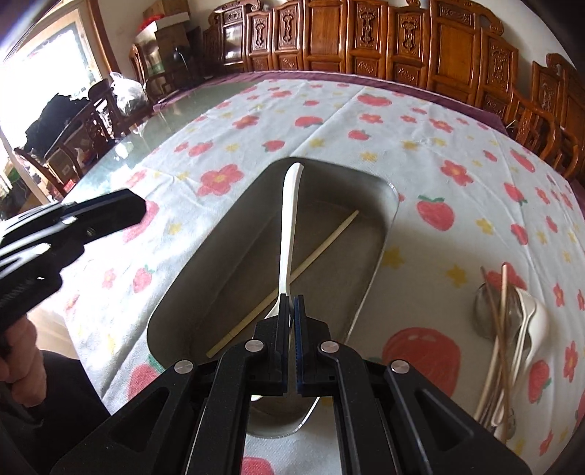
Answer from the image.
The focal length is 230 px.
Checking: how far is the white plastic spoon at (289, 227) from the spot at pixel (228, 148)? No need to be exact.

about 27 centimetres

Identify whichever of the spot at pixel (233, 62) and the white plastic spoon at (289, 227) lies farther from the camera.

the spot at pixel (233, 62)

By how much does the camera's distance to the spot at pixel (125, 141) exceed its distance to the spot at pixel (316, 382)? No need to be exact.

about 47 centimetres

